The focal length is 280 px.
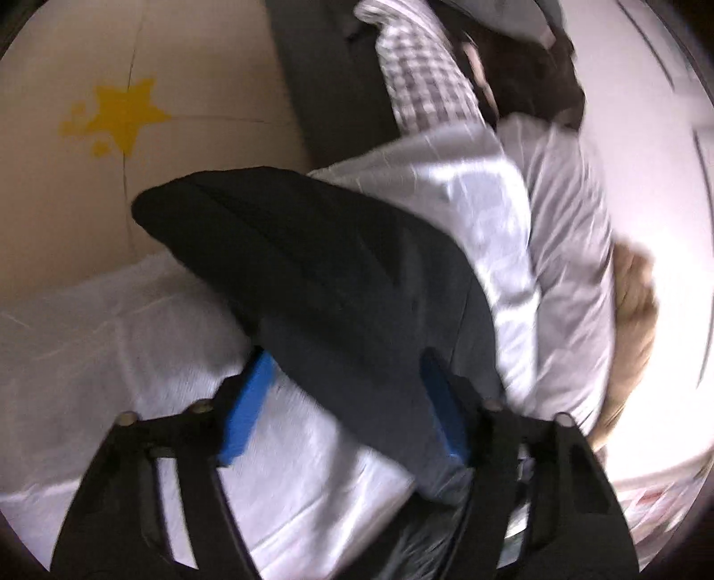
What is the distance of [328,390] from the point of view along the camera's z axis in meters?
0.119

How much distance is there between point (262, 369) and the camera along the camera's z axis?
102 mm

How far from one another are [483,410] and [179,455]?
9.1cm

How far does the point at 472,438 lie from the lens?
0.216 feet

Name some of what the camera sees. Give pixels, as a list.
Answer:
- checked cloth [424,75]

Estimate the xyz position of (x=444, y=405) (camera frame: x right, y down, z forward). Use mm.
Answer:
(35, 43, 89)

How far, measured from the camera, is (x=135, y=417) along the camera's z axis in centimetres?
6.3

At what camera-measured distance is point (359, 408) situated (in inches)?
4.88

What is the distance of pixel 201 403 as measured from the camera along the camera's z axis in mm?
74

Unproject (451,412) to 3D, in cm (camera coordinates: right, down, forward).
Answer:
(3.5, 4.3, 8.1)

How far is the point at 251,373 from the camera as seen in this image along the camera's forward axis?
9.3 cm

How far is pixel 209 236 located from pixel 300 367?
6.8 cm

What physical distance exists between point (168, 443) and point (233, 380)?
0.035 m

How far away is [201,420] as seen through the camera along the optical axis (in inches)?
2.65
